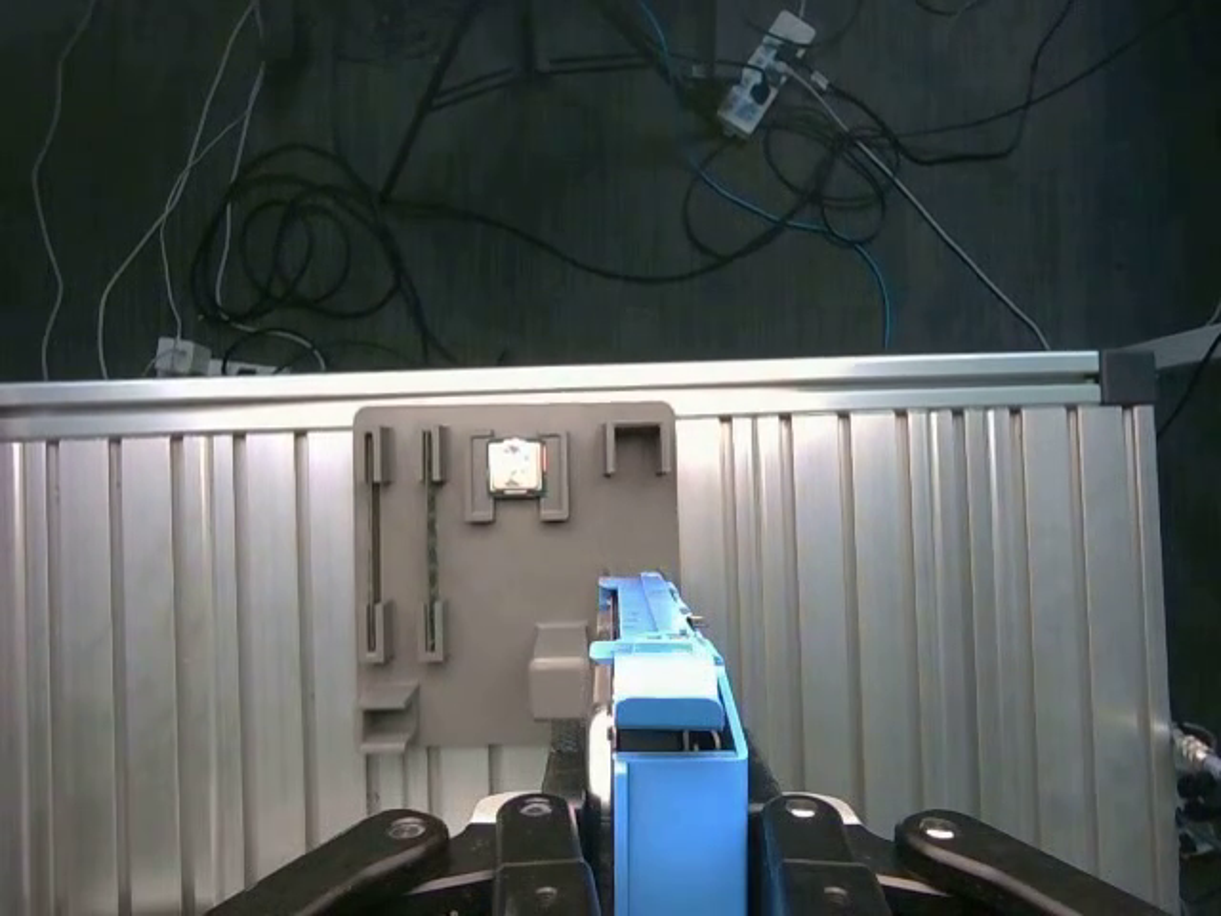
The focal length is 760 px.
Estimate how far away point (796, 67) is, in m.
1.281
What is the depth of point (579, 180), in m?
1.282
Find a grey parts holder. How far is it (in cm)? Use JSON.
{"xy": [493, 510], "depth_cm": 47.3}
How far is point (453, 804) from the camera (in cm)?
48.2
